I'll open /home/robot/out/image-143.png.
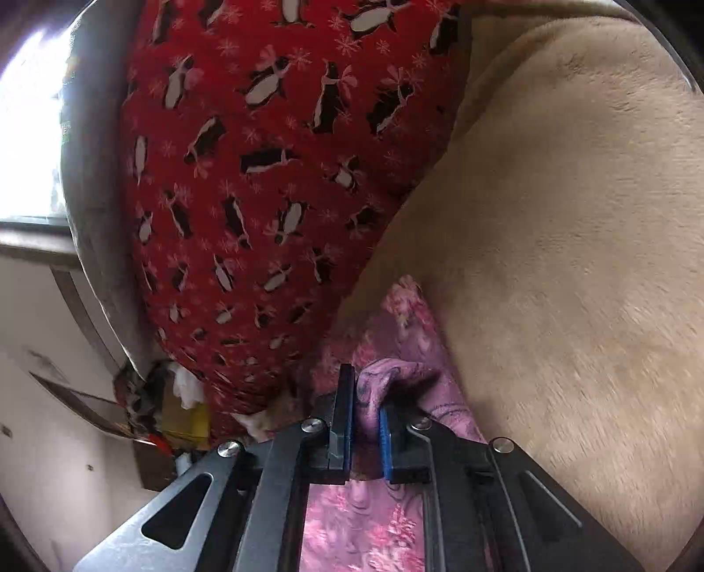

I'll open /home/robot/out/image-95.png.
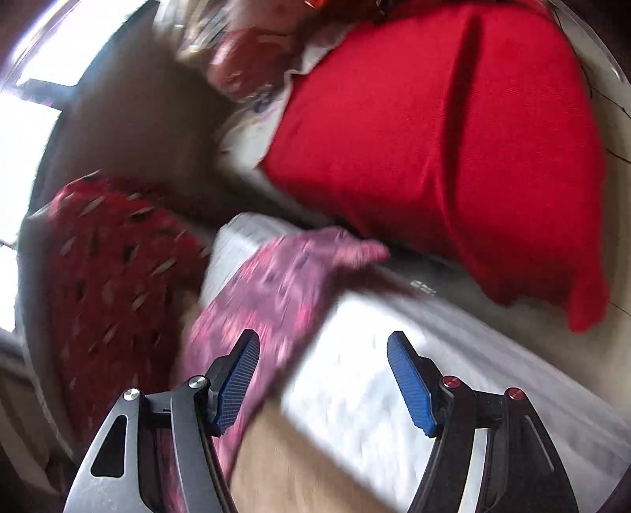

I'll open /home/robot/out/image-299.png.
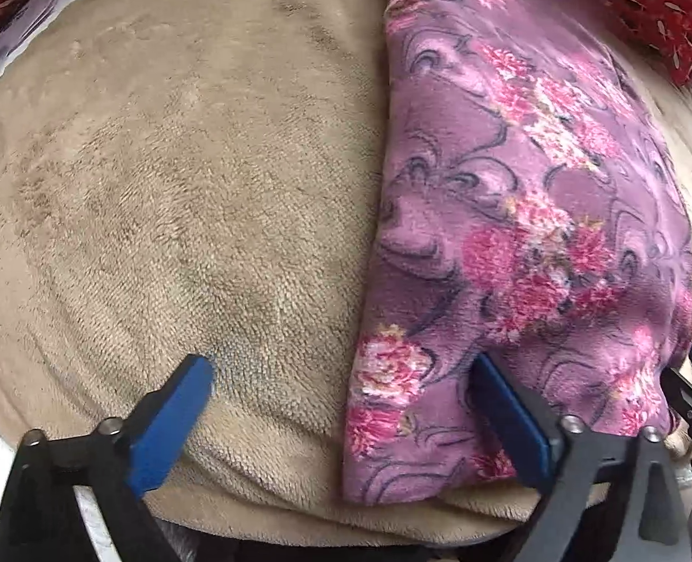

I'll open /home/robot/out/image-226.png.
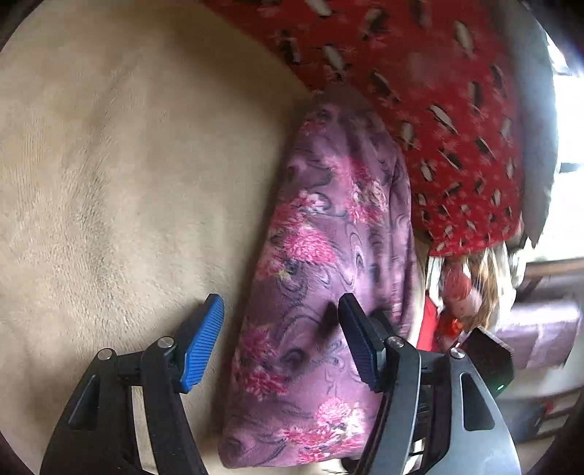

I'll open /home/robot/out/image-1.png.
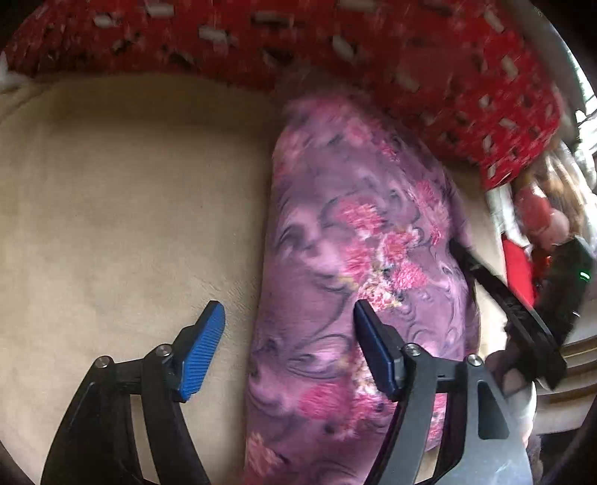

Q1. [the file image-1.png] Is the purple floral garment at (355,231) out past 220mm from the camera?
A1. no

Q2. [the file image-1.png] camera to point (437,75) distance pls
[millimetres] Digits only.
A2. 174

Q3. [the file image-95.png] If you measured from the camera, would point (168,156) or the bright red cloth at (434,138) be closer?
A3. bright red cloth at (434,138)

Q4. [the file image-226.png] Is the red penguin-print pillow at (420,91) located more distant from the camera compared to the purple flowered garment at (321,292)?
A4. yes

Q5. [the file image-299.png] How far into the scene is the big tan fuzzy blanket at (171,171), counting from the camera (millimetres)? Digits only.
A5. 114

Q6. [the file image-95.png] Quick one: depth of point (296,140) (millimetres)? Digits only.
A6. 255

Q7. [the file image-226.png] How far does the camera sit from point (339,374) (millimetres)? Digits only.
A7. 112

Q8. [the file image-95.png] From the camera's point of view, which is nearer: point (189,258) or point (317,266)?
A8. point (317,266)

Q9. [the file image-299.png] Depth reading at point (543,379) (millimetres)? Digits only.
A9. 87

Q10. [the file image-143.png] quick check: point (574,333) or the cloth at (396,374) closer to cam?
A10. point (574,333)

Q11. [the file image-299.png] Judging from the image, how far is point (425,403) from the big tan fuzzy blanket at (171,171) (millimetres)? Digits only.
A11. 126

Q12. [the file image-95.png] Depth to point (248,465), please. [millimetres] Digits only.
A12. 148

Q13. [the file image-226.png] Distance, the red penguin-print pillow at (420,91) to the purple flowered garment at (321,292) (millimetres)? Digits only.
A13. 258

